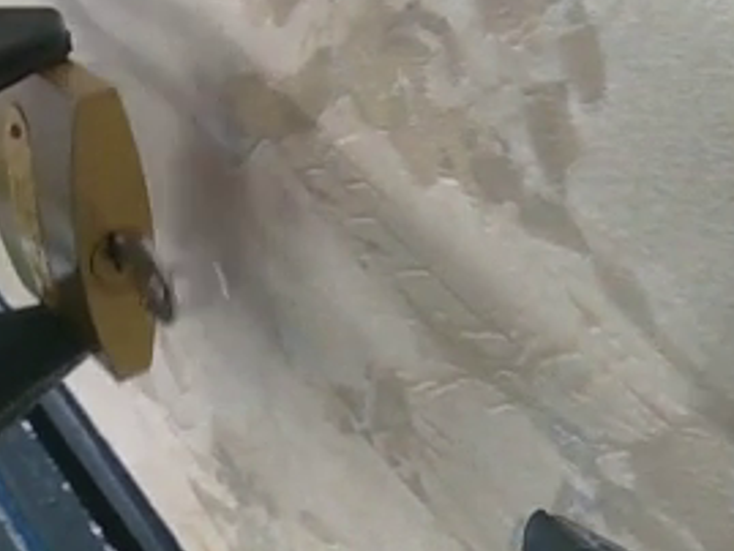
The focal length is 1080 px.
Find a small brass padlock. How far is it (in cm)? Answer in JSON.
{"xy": [61, 159], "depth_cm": 20.6}
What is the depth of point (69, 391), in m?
0.38
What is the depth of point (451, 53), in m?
0.18
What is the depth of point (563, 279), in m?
0.18
